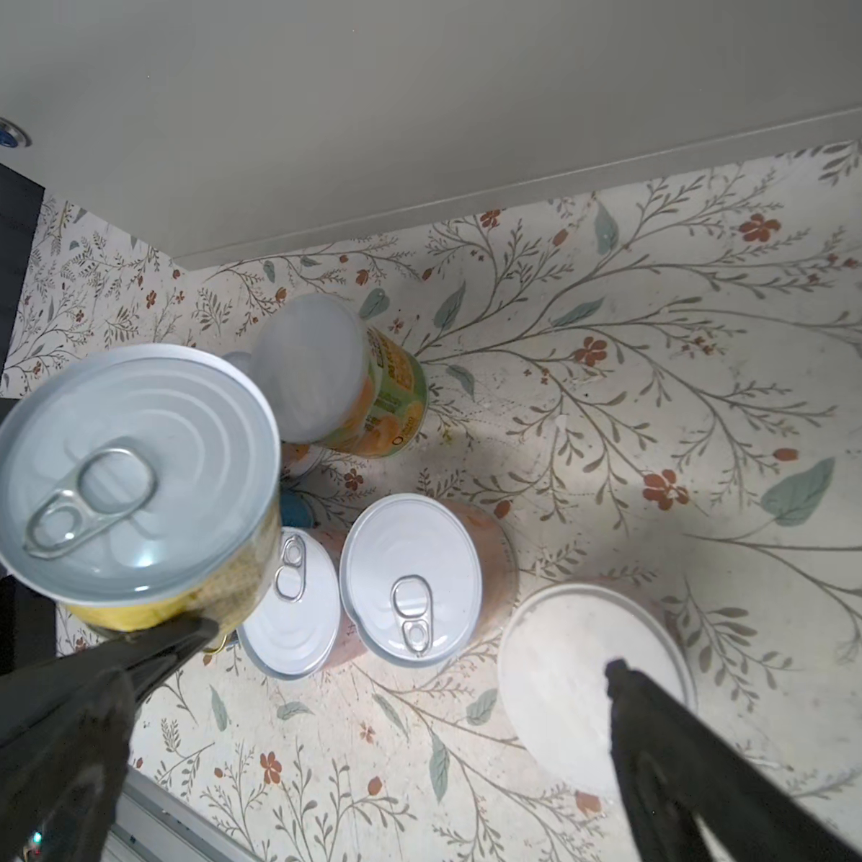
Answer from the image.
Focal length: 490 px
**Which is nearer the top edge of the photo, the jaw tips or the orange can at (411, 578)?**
the orange can at (411, 578)

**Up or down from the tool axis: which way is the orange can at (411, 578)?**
down

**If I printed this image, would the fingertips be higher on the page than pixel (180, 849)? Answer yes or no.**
yes

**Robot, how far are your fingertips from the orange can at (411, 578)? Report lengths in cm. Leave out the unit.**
13.7

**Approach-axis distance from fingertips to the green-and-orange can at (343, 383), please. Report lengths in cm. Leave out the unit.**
16.0

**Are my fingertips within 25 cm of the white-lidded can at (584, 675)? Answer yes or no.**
yes

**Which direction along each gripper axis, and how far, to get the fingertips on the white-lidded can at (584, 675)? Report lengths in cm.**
right 7.7, down 6.8 and forward 5.5

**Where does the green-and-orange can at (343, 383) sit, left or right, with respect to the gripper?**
left

